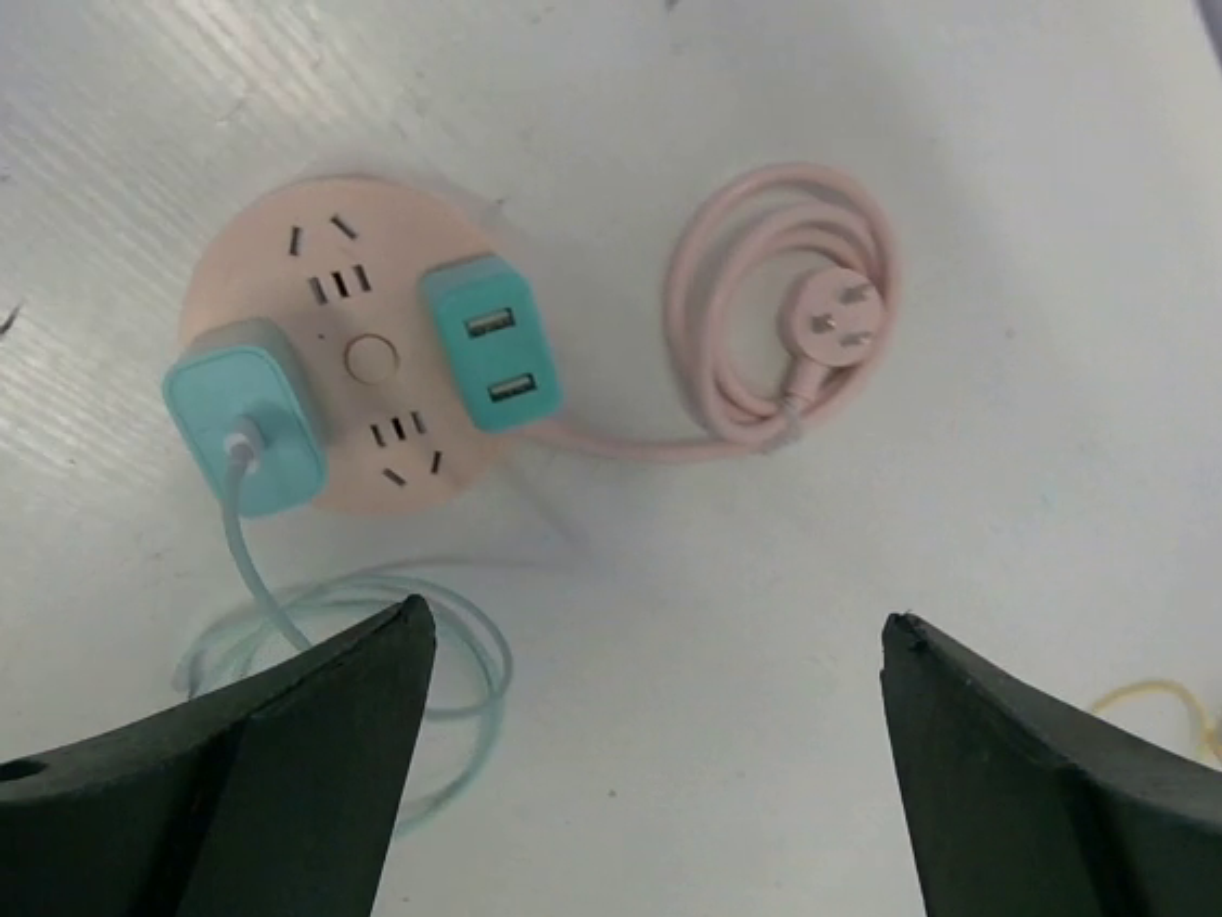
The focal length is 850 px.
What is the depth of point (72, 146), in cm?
23.1
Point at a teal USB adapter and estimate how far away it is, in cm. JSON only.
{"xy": [490, 343], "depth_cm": 22.0}
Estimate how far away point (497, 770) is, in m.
0.35
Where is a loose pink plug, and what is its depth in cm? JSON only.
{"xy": [841, 321], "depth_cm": 32.7}
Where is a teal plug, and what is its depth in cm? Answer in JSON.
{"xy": [243, 410], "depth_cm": 20.7}
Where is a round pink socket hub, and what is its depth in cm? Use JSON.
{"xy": [349, 350], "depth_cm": 24.7}
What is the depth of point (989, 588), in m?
0.42
